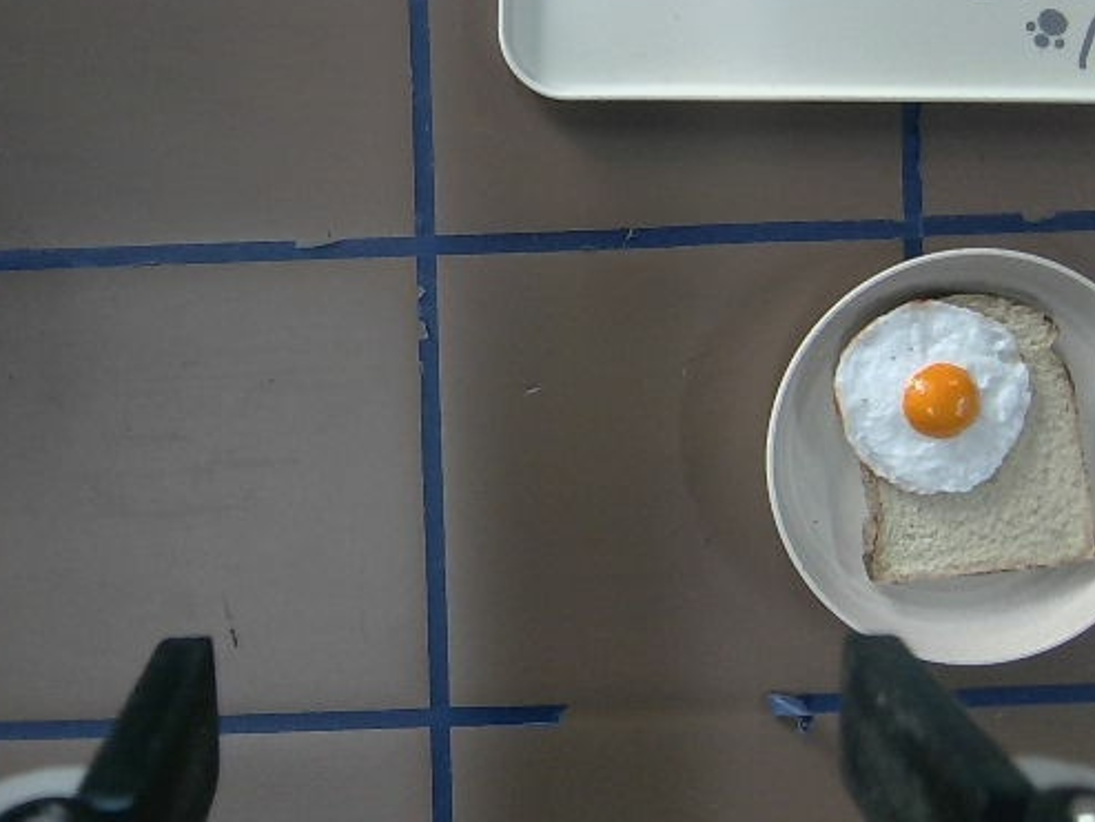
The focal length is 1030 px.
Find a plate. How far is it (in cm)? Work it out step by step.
Pixel: (1003, 617)
Edge pixels: (955, 251), (955, 663)
Size in the image = 663 − 251 = 412 px
True size ≈ 20.0 cm
Distance from the camera = focal length × true size / size in the image = 1030 × 20.0 / 412 = 50.0 cm
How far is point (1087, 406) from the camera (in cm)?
50.5
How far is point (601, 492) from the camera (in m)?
0.514
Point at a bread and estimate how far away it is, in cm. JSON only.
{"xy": [1027, 517], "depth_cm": 49.5}
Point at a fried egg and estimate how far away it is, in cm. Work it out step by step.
Pixel: (929, 379)
Edge pixels: (843, 352), (1016, 438)
Size in the image = √((1016 − 843)² + (438 − 352)²) = 193 px
True size ≈ 9.0 cm
Distance from the camera = focal length × true size / size in the image = 1030 × 9.0 / 193 = 48.0 cm
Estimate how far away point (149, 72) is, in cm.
50.6
